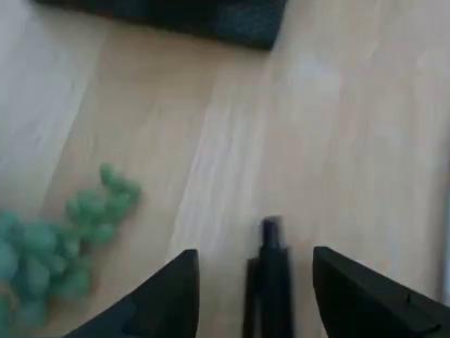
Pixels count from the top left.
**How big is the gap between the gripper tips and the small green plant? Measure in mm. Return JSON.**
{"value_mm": 65}

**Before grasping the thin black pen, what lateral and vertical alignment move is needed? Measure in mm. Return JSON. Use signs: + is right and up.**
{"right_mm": 6, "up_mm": -10}

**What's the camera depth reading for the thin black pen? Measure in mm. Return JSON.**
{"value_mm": 107}

